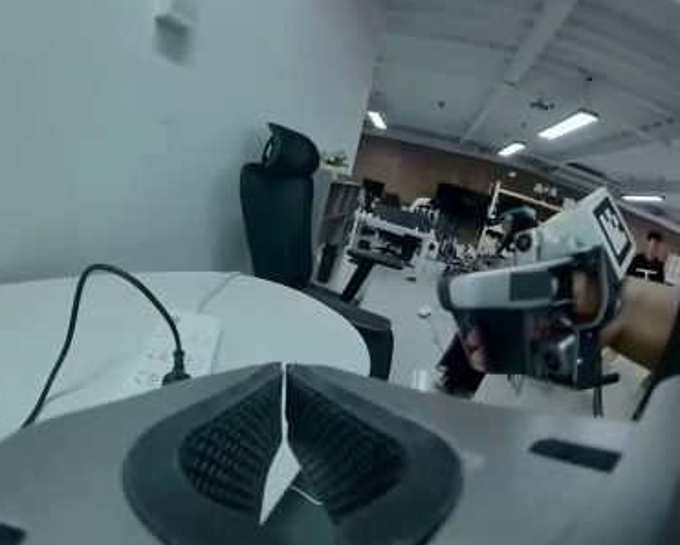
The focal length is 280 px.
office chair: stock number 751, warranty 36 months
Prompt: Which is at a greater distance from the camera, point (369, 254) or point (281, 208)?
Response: Point (369, 254) is farther.

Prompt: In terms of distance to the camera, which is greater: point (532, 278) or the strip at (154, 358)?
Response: The strip at (154, 358) is deeper.

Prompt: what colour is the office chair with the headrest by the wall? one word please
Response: black

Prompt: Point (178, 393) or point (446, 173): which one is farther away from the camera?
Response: Point (446, 173) is deeper.

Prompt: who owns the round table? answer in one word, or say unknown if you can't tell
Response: unknown

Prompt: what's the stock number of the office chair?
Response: the office chair's stock number is 751.

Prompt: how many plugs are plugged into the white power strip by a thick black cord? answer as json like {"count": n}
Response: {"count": 1}

